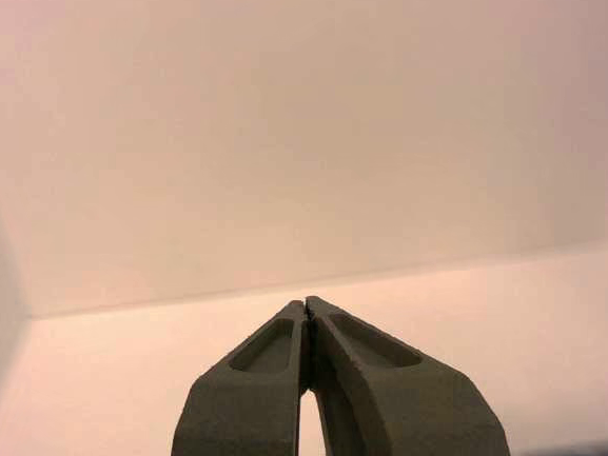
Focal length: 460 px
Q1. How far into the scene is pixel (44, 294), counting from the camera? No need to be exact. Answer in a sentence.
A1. From the viewpoint of this photo, pixel (44, 294) is 64 cm away.

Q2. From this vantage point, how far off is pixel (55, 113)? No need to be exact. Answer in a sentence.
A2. The z-distance from the camera to pixel (55, 113) is 53 cm.

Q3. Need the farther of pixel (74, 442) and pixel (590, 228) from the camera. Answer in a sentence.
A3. Looking at pixel (74, 442) and pixel (590, 228), the one further back is pixel (590, 228).

